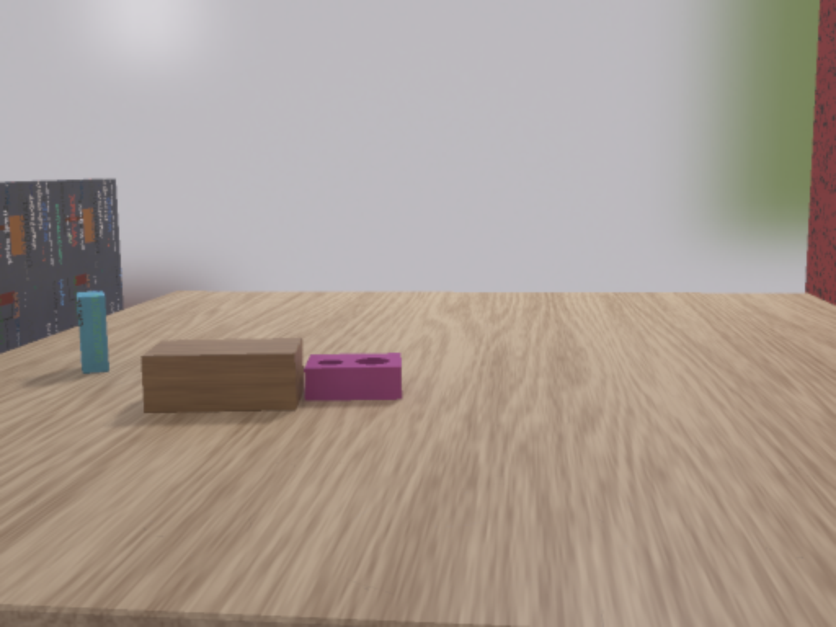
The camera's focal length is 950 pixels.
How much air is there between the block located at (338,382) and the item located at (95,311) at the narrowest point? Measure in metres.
0.214 m.

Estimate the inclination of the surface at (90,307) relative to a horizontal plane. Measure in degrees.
90 degrees.

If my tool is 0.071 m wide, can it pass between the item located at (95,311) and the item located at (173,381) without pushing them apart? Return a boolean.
True

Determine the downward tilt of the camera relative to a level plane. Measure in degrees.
9 degrees.

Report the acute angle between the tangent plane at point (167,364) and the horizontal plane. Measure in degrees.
88 degrees.

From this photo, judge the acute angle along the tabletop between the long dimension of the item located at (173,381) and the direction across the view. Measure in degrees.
2 degrees.

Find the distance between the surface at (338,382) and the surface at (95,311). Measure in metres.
0.276 m.

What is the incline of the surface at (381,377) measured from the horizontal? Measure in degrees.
90 degrees.

